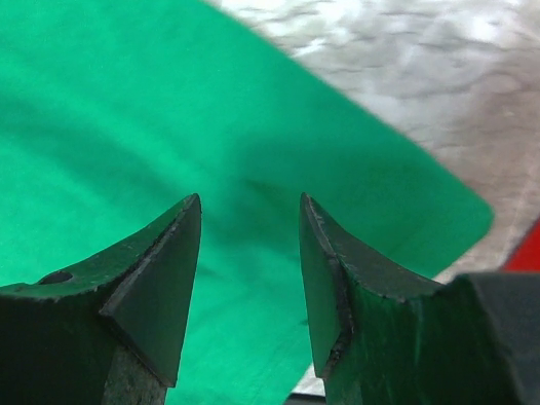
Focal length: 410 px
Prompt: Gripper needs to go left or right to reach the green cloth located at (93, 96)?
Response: left

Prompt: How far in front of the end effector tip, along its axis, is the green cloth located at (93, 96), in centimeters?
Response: 4.3

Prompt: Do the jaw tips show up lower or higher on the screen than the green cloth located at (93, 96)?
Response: lower

